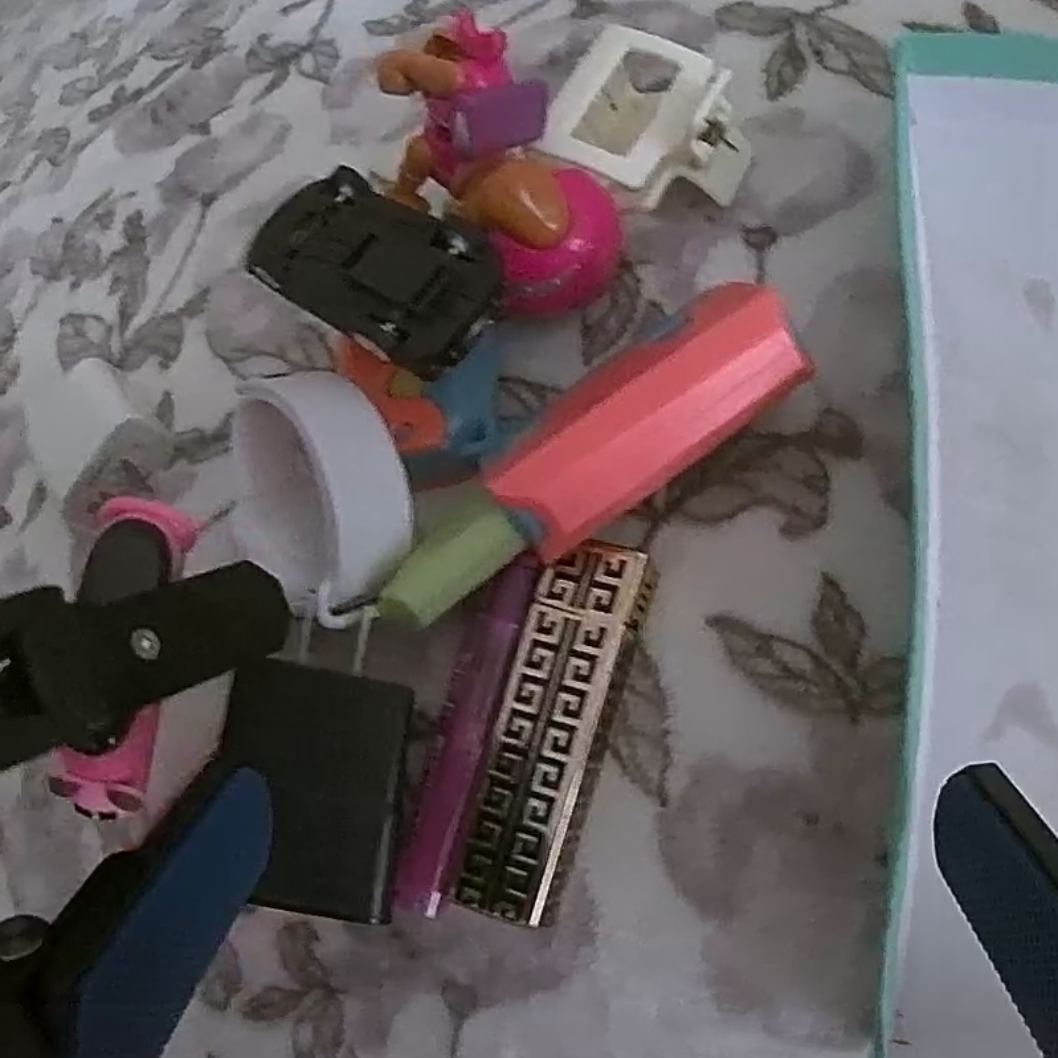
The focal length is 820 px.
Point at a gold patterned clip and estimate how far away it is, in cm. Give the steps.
Location: (550, 735)
Edge pixels: (488, 916), (611, 544)
Apparent size = √((611 - 488)² + (916 - 544)²) = 392 px
True size ≈ 7.9 cm
Depth = focal length · true size / apparent size = 820 · 7.9 / 392 = 16.5 cm
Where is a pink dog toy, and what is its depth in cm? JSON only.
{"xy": [503, 179], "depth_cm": 16.9}
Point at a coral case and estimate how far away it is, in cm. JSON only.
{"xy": [649, 417], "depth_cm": 15.4}
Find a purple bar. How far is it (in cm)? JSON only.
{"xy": [470, 748], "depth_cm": 16.0}
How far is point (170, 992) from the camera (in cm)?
7.1
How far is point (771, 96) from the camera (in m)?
0.21
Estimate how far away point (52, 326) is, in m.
0.28
